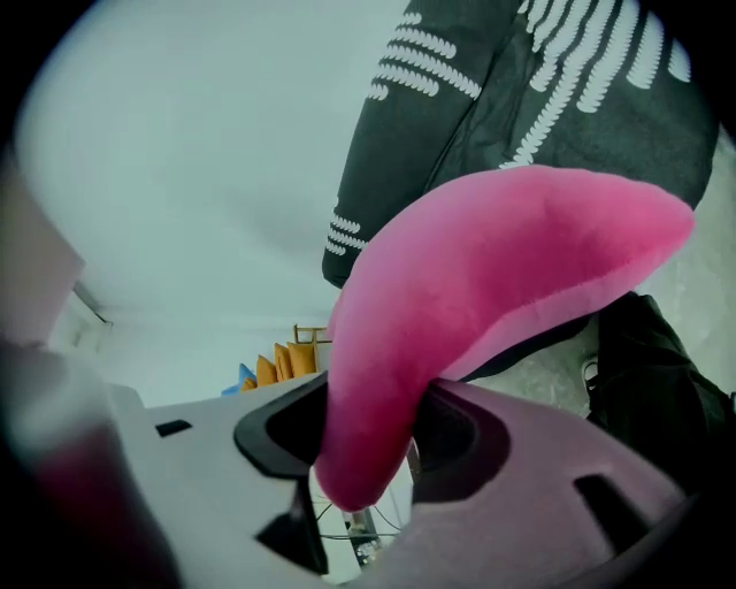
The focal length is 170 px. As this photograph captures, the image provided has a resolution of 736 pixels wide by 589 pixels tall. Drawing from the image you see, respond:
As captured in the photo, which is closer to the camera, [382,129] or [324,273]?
[382,129]

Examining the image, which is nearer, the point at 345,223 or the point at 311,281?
the point at 345,223

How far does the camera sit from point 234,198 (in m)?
0.514

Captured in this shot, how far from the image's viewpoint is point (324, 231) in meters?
0.737

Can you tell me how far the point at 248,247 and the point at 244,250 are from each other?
0.029 meters

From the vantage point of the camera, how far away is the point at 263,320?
1.163m

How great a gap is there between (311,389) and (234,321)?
143.1 centimetres

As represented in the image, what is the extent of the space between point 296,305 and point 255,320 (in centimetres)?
36.8

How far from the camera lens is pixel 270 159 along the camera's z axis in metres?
0.456

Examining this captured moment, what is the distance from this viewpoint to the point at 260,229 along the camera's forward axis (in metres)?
0.650

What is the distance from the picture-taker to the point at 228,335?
1.049 meters

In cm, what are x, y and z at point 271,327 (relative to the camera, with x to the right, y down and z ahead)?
(-72.9, 27.9, 118.5)

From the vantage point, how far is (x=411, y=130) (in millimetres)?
406

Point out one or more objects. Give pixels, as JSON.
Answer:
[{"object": "pink pillow", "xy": [493, 266]}]

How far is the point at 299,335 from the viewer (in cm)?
110.4

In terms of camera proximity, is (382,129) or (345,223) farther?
(345,223)

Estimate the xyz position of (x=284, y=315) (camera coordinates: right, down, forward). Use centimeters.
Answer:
(-62.2, 18.9, 119.2)

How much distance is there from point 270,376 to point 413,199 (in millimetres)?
1096
